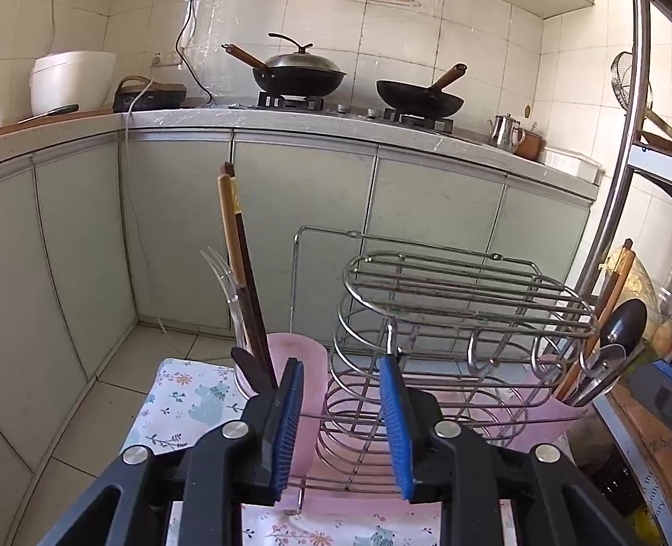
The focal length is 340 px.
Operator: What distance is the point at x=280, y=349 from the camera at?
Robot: 21.8 centimeters
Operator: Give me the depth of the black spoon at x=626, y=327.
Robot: 18.5 centimeters
